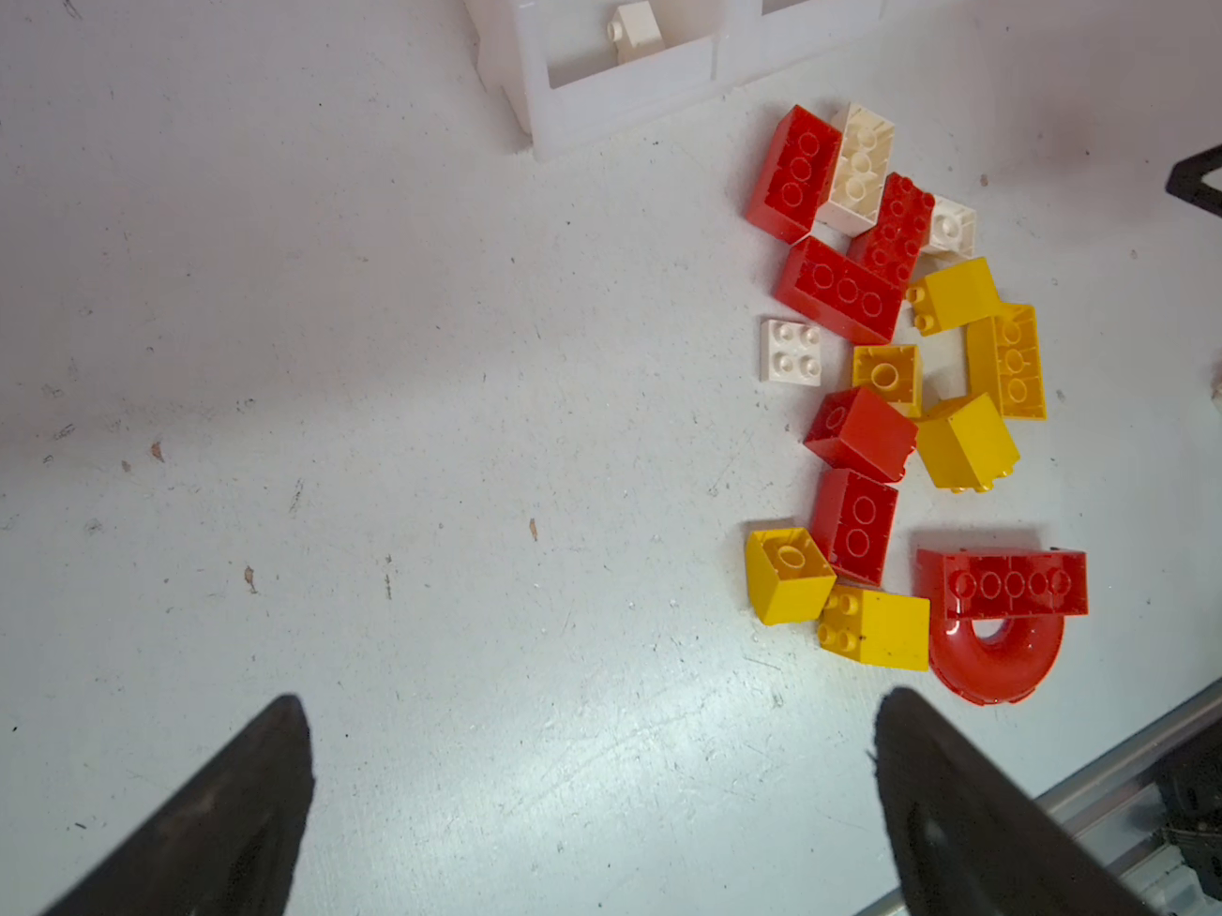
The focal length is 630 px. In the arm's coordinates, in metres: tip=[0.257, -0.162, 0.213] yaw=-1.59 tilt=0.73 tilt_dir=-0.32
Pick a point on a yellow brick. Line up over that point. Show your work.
Yellow brick: pixel (789, 570)
Where the gripper would land: (464, 602)
Offset right in the picture ≈ 0.153 m
Offset up in the picture ≈ 0.012 m
Picture right, in the arm's axes = (cos(yaw), sin(yaw)) = (cos(-1.59), sin(-1.59)) = (-0.019, -1.000)
Picture up, in the arm's axes = (-sin(yaw), cos(yaw)) = (1.000, -0.019)
Move = offset right × picture right + offset up × picture up = 0.153 × (-0.019, -1.000) + 0.012 × (1.000, -0.019) = (0.009, -0.153) m
New position = tip + move = (0.257, -0.162) + (0.009, -0.153) = (0.266, -0.315) m
Length of the move = √(0.009² + (-0.153)²) = 0.153 m
Lined up before moving (within 0.02 m)? 0.153 ≥ 0.02, so no
